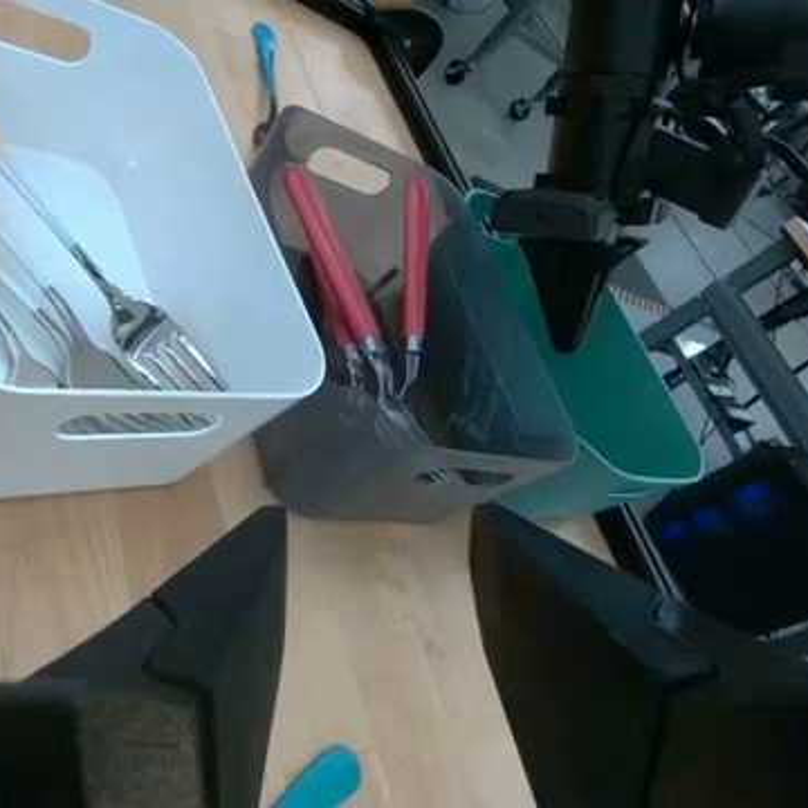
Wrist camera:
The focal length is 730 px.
To centre the white bin at <111, 120> in view, should the wrist camera pan left or right?
A) left
B) right
A
If the centre marker had to be moved to sit on the teal bin at <640, 452>, should the marker go left or right?
A) left
B) right
B
Suppose I mirror this picture across its horizontal axis. Would the white bin at <111, 120> then appear on the left or right?
A) right
B) left
B
From the camera's view, to sweep the orange-handled fork at <160, 349> away from the gripper, do you sweep to the left?
A) no
B) yes
B
